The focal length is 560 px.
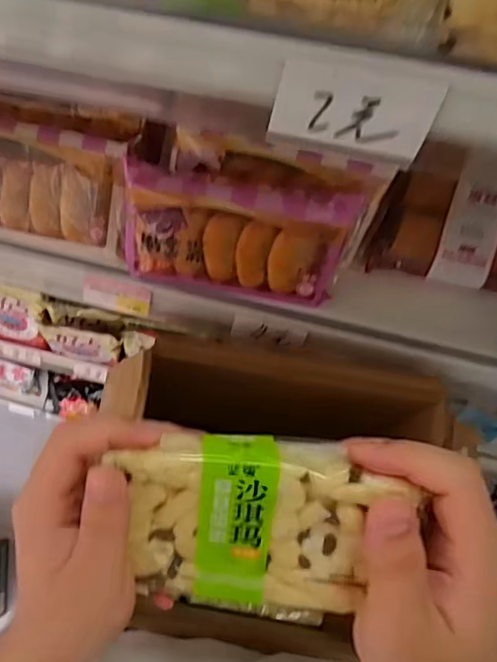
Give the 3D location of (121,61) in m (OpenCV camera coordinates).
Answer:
(-0.060, -0.113, 0.263)

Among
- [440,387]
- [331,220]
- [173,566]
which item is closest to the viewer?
[173,566]

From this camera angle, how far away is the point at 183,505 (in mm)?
261

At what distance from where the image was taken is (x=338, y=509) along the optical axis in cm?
26.6

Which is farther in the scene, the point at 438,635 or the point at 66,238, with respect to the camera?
the point at 66,238

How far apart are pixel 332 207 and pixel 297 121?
19.2 centimetres

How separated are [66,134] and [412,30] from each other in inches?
12.39

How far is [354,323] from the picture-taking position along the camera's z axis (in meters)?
0.555

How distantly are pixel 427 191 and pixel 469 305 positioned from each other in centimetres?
10.5

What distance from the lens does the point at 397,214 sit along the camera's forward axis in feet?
1.819

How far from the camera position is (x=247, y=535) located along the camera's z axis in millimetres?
263

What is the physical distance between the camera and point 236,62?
279 mm

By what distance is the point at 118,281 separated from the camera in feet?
1.799

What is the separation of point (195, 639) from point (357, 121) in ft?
1.242

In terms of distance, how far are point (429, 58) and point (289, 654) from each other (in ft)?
1.289

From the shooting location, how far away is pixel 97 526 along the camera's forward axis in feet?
0.776

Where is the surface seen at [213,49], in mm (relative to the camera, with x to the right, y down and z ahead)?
(-21, -117, 272)

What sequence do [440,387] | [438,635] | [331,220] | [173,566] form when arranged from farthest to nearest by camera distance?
[440,387], [331,220], [173,566], [438,635]

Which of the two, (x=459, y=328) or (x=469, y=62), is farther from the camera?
(x=459, y=328)

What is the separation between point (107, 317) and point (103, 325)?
22mm

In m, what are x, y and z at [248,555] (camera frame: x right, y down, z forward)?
(-0.002, 0.112, 0.265)

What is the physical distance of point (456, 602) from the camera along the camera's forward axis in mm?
244

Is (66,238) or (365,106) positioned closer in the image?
(365,106)
